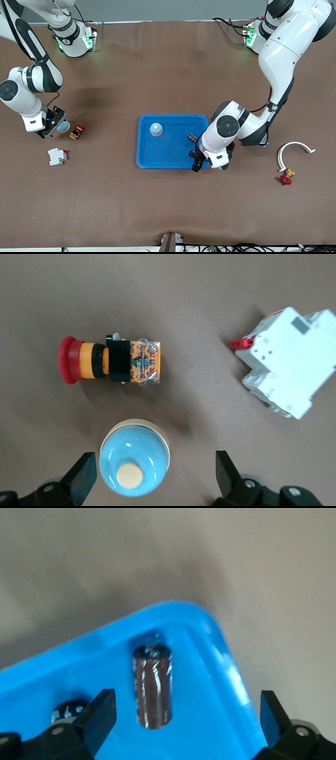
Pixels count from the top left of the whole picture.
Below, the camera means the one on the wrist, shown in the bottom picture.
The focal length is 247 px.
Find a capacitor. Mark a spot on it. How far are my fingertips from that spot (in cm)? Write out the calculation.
Where the fingertips would meet: pixel (188, 703), depth ~ 16.4 cm
Capacitor: pixel (152, 686), depth ~ 17.0 cm
Forward = object depth - fingertip depth = 17.0 - 16.4 = 0.6 cm
Right of the fingertips ~ -2.5 cm
Down from the fingertips ~ -0.9 cm
Straight-line distance = sqrt(forward**2 + right**2 + down**2) = sqrt(0.6**2 + (-2.5)**2 + (-0.9)**2) = 2.7 cm
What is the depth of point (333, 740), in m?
0.256
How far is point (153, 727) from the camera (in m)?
0.180
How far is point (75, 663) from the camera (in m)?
0.197
